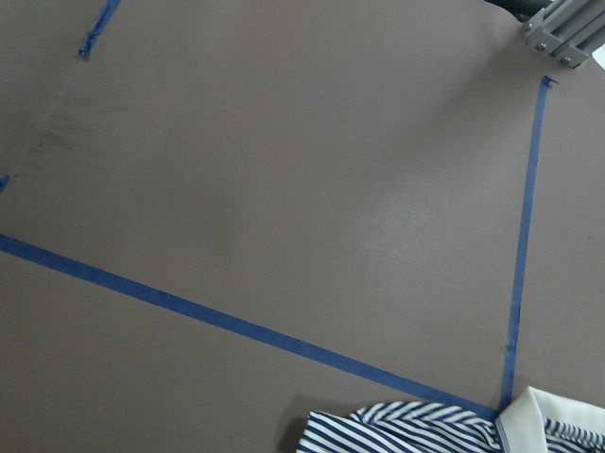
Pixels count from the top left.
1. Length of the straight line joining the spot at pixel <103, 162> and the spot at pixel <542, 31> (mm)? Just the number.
438
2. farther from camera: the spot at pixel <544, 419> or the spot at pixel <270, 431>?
spot at pixel <544, 419>
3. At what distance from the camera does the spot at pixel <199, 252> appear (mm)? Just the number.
313
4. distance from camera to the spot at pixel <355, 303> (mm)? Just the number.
333
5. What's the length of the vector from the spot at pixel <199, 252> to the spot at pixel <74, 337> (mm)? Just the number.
95
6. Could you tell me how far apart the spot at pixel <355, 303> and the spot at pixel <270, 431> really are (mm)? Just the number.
108
